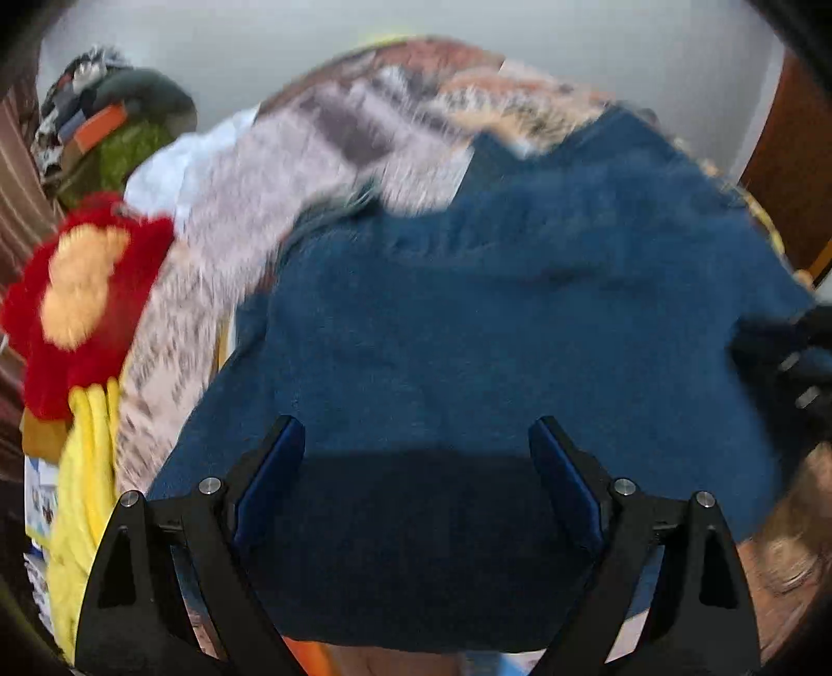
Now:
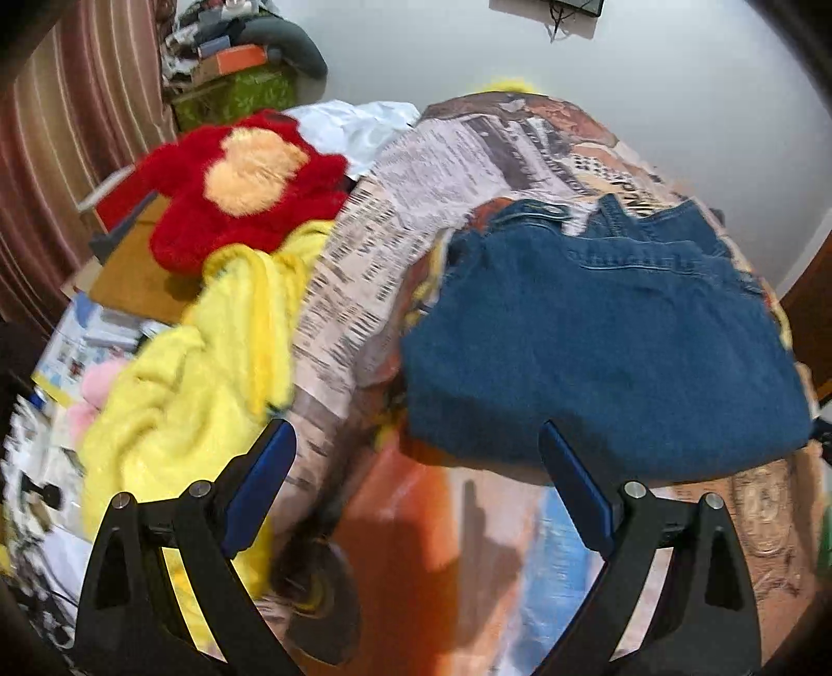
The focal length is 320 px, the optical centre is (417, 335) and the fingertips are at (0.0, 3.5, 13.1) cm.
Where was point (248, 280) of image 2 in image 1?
[81, 441]
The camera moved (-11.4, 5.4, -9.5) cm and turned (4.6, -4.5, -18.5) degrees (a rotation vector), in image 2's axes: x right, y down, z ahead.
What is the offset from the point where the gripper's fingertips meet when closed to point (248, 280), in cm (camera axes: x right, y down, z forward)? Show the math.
In image 1: (81, 441)
Lens distortion: too large to triangulate
Depth ≈ 23.2 cm
Right of the camera ≈ -13.8 cm
Down from the camera ≈ -4.5 cm
Offset = (right, down, depth) - fingertips = (-13.8, -4.5, 23.2) - (0.0, 3.5, 13.1) = (-13.8, -8.0, 10.1) cm
Is that point where the fingertips would close? no
